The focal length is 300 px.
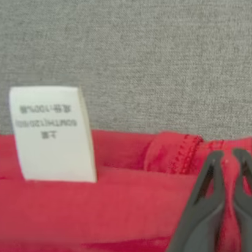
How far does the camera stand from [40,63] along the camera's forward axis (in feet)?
0.62

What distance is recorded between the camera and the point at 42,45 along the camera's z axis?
0.19 m

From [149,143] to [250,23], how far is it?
0.08m

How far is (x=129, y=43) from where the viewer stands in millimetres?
170

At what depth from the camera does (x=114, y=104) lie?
0.532 ft

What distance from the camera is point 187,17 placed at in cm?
16.2

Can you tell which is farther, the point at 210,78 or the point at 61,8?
the point at 61,8

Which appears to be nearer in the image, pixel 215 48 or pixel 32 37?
pixel 215 48

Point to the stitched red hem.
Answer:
(186, 151)

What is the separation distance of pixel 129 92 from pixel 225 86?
49mm

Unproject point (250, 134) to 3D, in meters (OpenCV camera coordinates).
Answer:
(0.056, 0.004, 0.129)

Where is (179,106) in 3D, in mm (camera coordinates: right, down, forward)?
(26, -10, 147)

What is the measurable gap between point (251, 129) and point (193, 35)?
60 mm

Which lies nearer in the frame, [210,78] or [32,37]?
[210,78]

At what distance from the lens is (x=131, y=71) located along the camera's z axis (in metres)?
0.16

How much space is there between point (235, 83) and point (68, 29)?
0.338 ft

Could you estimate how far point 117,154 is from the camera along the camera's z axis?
14.3cm

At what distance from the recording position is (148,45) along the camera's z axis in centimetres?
16.5
